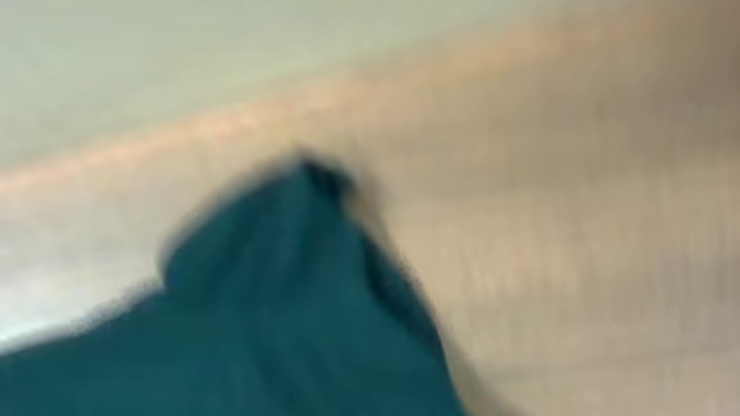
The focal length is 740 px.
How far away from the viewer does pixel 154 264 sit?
0.477m

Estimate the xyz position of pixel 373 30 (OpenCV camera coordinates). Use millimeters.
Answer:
(2, -115, 486)

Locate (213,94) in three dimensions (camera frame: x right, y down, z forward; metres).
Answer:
(-0.109, -0.079, 0.517)

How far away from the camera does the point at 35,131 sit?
522 millimetres

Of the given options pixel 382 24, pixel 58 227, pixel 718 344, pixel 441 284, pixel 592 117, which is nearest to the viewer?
pixel 718 344

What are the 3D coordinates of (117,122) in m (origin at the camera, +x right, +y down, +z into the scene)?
(-0.181, -0.061, 0.529)

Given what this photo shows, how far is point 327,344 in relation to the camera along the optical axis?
1.365 ft

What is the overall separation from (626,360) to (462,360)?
8.4 centimetres

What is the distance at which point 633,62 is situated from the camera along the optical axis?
461 millimetres

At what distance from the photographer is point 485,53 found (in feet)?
1.616

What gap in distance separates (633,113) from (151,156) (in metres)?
0.322

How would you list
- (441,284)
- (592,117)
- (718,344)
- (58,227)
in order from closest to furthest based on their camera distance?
1. (718,344)
2. (441,284)
3. (592,117)
4. (58,227)

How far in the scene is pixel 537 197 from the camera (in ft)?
1.421

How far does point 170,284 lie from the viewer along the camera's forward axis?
0.454m

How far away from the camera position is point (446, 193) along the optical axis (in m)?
0.450

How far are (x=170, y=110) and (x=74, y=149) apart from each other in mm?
84

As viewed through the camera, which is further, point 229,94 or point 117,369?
point 229,94

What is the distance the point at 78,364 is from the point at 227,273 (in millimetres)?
112

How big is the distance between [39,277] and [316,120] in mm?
216

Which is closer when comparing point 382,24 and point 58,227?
point 382,24

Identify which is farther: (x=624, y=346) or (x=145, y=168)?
(x=145, y=168)

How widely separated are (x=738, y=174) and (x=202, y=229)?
0.311 metres

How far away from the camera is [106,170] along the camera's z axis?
1.731 feet
